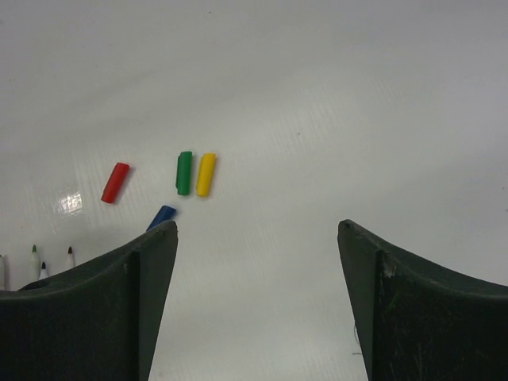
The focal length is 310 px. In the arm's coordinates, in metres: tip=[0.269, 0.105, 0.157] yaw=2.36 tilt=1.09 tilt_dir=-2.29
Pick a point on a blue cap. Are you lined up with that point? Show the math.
Blue cap: pixel (167, 213)
Going straight down, the gripper lands at: (274, 240)
Offset right in the picture: about -0.100 m
Offset up in the picture: about 0.025 m
Picture right, in the arm's axes = (cos(yaw), sin(yaw)) = (cos(2.36), sin(2.36)) = (-0.710, 0.704)
Picture up, in the arm's axes = (-sin(yaw), cos(yaw)) = (-0.704, -0.710)
Move = offset right * picture right + offset up * picture up = -0.100 * (-0.710, 0.704) + 0.025 * (-0.704, -0.710) = (0.053, -0.088) m
New position = tip + move = (0.269, 0.105) + (0.053, -0.088) = (0.322, 0.017) m
Length of the move = sqrt(0.053^2 + (-0.088)^2) = 0.103 m
Lined up (within 0.02 m)? 0.103 >= 0.02, so no
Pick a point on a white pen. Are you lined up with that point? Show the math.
White pen: pixel (34, 266)
Going straight down, the gripper lands at: (274, 240)
Offset right in the picture: about -0.232 m
Offset up in the picture: about -0.025 m
Picture right, in the arm's axes = (cos(yaw), sin(yaw)) = (cos(2.36), sin(2.36)) = (-0.710, 0.704)
Picture up, in the arm's axes = (-sin(yaw), cos(yaw)) = (-0.704, -0.710)
Move = offset right * picture right + offset up * picture up = -0.232 * (-0.710, 0.704) + (-0.025) * (-0.704, -0.710) = (0.182, -0.146) m
New position = tip + move = (0.269, 0.105) + (0.182, -0.146) = (0.451, -0.041) m
Length of the move = sqrt(0.182^2 + (-0.146)^2) = 0.233 m
Lined up (within 0.02 m)? 0.233 >= 0.02, so no
